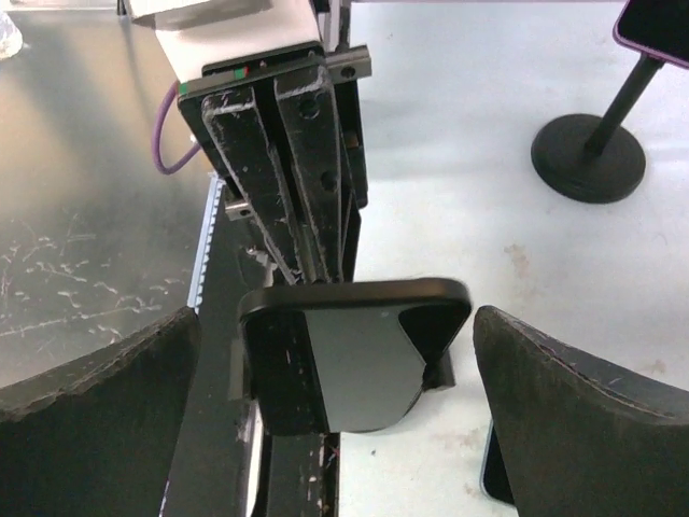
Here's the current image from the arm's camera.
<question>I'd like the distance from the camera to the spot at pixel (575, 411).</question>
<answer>8.5 centimeters</answer>
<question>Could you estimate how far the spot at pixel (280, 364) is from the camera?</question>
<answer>15.8 centimeters</answer>
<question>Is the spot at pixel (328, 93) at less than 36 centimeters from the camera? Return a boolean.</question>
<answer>True</answer>
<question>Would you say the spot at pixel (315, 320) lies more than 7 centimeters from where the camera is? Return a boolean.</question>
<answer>True</answer>
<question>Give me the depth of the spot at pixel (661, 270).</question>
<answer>43.4 centimeters</answer>
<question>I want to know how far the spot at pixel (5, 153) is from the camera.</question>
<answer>50.9 centimeters</answer>
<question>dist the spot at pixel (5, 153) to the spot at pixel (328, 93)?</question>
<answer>50.6 centimeters</answer>
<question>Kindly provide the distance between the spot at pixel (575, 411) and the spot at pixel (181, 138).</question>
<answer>51.1 centimeters</answer>
